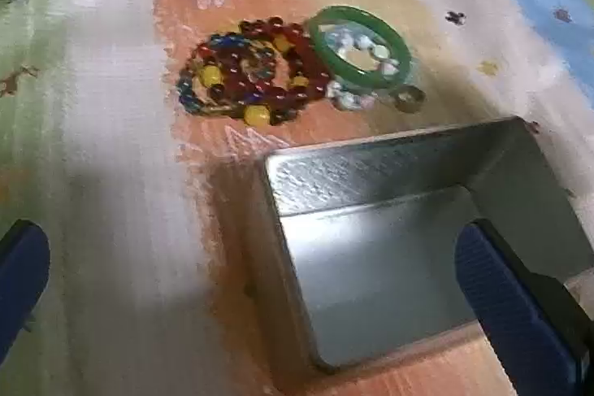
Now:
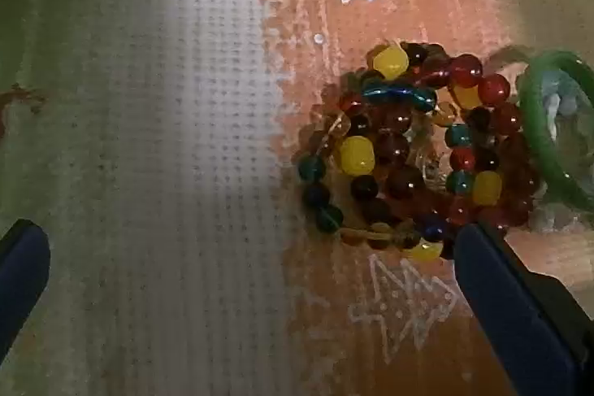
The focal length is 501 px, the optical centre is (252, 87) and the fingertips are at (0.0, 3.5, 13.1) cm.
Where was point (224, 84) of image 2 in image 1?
[134, 55]
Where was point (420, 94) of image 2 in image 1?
[245, 41]
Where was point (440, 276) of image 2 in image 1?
[273, 134]
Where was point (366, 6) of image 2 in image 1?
[215, 9]
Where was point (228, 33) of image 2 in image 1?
[135, 31]
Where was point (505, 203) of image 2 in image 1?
[308, 89]
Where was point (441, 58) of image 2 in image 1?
[259, 24]
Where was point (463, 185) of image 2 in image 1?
[279, 82]
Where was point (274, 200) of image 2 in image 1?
[165, 103]
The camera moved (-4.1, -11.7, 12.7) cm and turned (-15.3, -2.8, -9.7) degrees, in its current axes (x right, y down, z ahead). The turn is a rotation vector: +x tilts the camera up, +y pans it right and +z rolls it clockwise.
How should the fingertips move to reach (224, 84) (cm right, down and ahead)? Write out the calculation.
In image 1: (134, 55)
Lens distortion: small
Corrected for the turn = (134, 55) rotated by (15.3, 2.8, 9.7) degrees = (172, -102)
Parallax in y = -102 − 84 = -186 px
Pixels from centre = -102 − 87 = -189 px
Depth = (focal length × move down − pixels from centre × move ahead) / parallax = (501 × (-11.7) − (-189) × 12.7) / (-186) = (-5861.7 − (-2400.3)) / (-186) = -3461.4 / (-186) = 18.6 cm
Right of the camera = (x − centre x) × depth / focal length = (224 − 252) × 18.6 / 501 = -1.0 cm
Down from the camera = (y − centre y) × depth / focal length = (84 − 87) × 18.6 / 501 = -0.1 cm
Offset = (right, down, depth) − fingertips = (-1.0, -0.1, 18.6) − (0.0, 3.5, 13.1) = (-1.0, -3.6, 5.5) cm
Is that point where the fingertips would close? no
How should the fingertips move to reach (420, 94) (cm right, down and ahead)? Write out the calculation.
In image 1: (245, 41)
Lens distortion: small
Corrected for the turn = (245, 41) rotated by (15.3, 2.8, 9.7) degrees = (290, -99)
Parallax in y = -99 − 94 = -193 px
Pixels from centre = -99 − 87 = -186 px
Depth = (focal length × move down − pixels from centre × move ahead) / parallax = (501 × (-11.7) − (-186) × 12.7) / (-193) = (-5861.7 − (-2362.2)) / (-193) = -3499.5 / (-193) = 18.1 cm
Right of the camera ≈ 6.3 cm
Down from the camera ≈ 0.3 cm
Offset = (right, down, depth) − fingertips = (6.3, 0.3, 18.1) − (0.0, 3.5, 13.1) = (6.3, -3.2, 5.0) cm
Is that point where the fingertips would close? no
